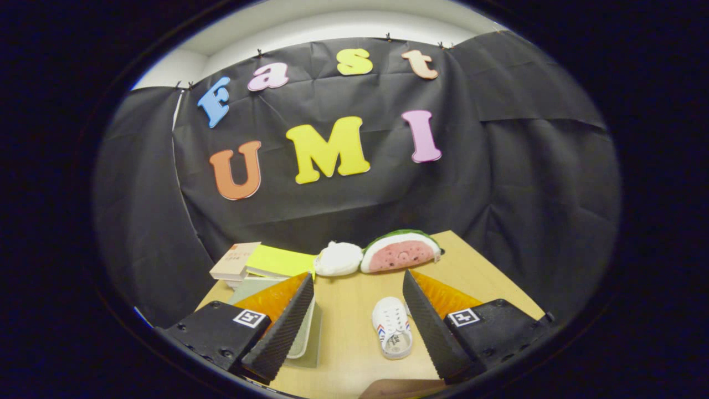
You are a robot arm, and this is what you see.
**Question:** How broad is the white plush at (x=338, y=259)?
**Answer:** 16.5 centimetres

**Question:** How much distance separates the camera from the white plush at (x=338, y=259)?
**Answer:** 58.5 centimetres

